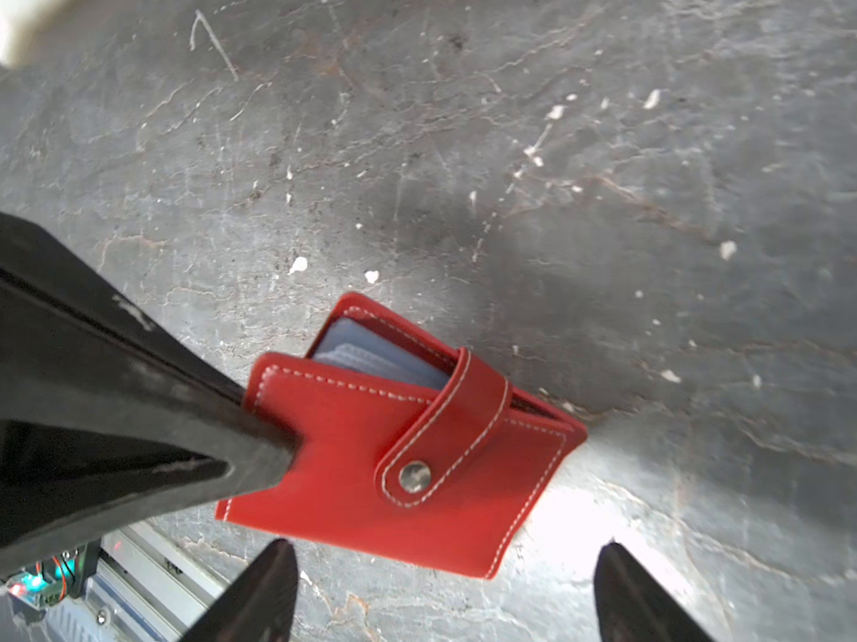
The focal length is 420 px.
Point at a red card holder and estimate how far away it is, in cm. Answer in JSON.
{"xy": [491, 439], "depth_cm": 13.2}
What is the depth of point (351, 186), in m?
0.226
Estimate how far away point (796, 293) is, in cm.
14.4
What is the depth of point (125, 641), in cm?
30.2
